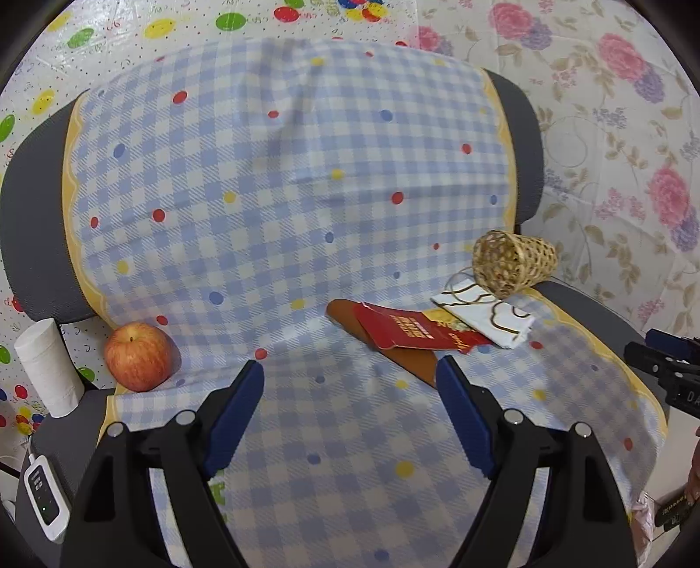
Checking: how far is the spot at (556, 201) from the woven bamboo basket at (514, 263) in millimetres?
That's roughly 290 mm.
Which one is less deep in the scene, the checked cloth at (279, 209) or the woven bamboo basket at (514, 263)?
the checked cloth
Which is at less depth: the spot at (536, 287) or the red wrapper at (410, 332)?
The red wrapper at (410, 332) is closer.
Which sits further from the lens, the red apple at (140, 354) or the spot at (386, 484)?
The red apple at (140, 354) is deeper.
